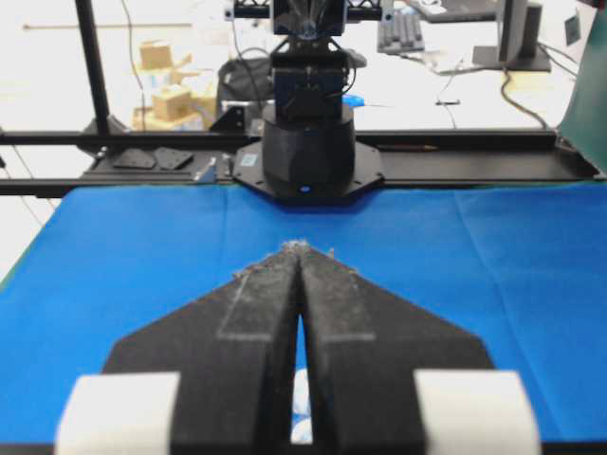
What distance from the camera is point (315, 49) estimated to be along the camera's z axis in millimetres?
715

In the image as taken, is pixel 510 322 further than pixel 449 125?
No

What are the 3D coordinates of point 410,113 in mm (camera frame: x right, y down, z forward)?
(197, -221, 1101)

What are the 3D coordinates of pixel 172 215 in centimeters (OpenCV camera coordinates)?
(-15.4, -2.6, 74.5)

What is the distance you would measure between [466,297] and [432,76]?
78.9 cm

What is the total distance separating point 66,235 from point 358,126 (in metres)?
0.530

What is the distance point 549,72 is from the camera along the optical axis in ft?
4.253

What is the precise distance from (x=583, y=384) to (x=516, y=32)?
102.7 centimetres

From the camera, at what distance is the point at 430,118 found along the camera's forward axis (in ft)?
3.534

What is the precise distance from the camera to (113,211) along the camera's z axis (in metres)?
0.754

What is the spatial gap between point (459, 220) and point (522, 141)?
0.915 feet

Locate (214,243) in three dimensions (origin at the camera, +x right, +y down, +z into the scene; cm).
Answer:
(-9.5, 0.7, 69.4)

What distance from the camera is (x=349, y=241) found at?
69.4 cm

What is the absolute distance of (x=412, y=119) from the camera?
42.27 inches

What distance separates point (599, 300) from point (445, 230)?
18.0 centimetres

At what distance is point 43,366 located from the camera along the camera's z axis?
0.530 m

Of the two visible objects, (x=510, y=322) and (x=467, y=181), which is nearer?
(x=510, y=322)

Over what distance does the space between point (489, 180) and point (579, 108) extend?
0.631 ft

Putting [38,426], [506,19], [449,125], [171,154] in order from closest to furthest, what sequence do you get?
[38,426] → [171,154] → [449,125] → [506,19]

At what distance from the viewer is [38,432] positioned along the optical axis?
46.9 cm

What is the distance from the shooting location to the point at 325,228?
717mm

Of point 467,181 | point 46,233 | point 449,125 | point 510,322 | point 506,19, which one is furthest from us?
point 506,19

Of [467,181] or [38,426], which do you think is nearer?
[38,426]
